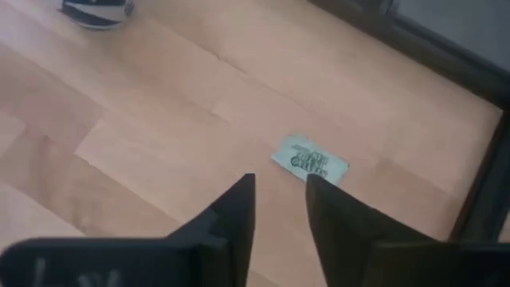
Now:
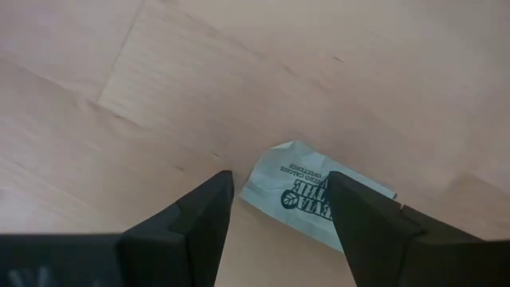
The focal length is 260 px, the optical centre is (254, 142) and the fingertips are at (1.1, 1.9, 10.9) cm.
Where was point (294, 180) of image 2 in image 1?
[297, 152]
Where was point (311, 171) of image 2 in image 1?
[306, 148]
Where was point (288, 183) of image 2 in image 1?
[294, 153]
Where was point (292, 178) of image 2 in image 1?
[296, 151]
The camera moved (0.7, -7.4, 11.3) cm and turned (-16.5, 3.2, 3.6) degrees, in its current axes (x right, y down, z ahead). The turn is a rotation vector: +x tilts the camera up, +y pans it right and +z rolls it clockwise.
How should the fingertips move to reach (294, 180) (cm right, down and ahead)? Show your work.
Same point in image 1: (297, 152)
Lens distortion: small
Corrected for the turn = (297, 152) rotated by (16.5, -3.2, -3.6) degrees = (281, 74)
Parallax in y = 74 - 180 = -106 px
Pixels from centre = 74 - 142 = -68 px
Depth = (focal length * move down - pixels from centre * move ahead) / parallax = (260 * (-7.4) - (-68) * 11.3) / (-106) = (-1924 - (-768.4)) / (-106) = -1155.6 / (-106) = 10.9 cm
Right of the camera = (x - centre x) * depth / focal length = (294 - 254) * 10.9 / 260 = 1.7 cm
Down from the camera = (y - centre y) * depth / focal length = (180 - 142) * 10.9 / 260 = 1.6 cm
From the fingertips = (right, down, depth) - fingertips = (1.7, 1.6, 10.9) - (1.1, 1.9, 10.9) = (0.6, -0.3, 0.0) cm
If I closed now, would that point be between the fingertips? yes
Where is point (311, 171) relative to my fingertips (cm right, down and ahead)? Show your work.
Same point in image 1: (306, 148)
Lens distortion: small
Corrected for the turn = (306, 148) rotated by (16.5, -3.2, -3.6) degrees = (290, 69)
Parallax in y = 69 - 171 = -102 px
Pixels from centre = 69 - 142 = -73 px
Depth = (focal length * move down - pixels from centre * move ahead) / parallax = (260 * (-7.4) - (-73) * 11.3) / (-102) = (-1924 - (-824.9)) / (-102) = -1099.1 / (-102) = 10.8 cm
Right of the camera = (x - centre x) * depth / focal length = (311 - 254) * 10.8 / 260 = 2.4 cm
Down from the camera = (y - centre y) * depth / focal length = (171 - 142) * 10.8 / 260 = 1.2 cm
From the fingertips = (right, down, depth) - fingertips = (2.4, 1.2, 10.8) - (1.1, 1.9, 10.9) = (1.3, -0.7, -0.1) cm
If I closed now, would that point be between the fingertips? yes
